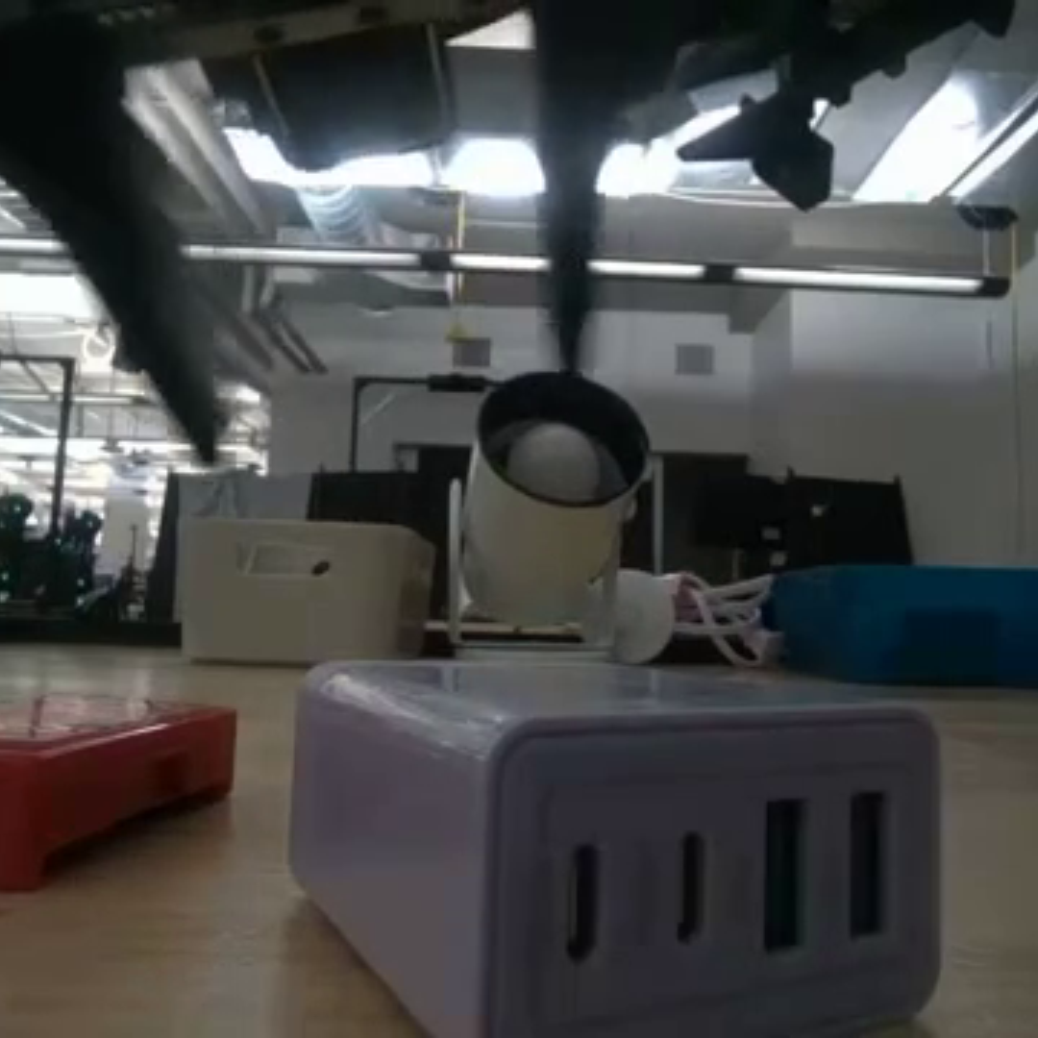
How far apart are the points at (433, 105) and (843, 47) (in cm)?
38.7
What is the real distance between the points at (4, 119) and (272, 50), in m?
0.09
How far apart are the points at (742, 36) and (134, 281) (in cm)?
13.7
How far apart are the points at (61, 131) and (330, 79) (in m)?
0.09
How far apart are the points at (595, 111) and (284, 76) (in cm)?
10.7
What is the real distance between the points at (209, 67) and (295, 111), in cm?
2.2
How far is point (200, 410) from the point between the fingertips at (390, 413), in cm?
3.3
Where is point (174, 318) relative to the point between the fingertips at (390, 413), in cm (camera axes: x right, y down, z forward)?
-3.7, -1.6, -0.9
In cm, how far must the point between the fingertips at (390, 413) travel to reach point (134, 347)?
4.5
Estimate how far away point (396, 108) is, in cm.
24.1
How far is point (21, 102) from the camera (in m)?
0.15
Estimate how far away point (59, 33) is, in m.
0.15
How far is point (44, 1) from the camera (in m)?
0.16
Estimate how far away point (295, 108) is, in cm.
23.6
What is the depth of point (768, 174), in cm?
63.8
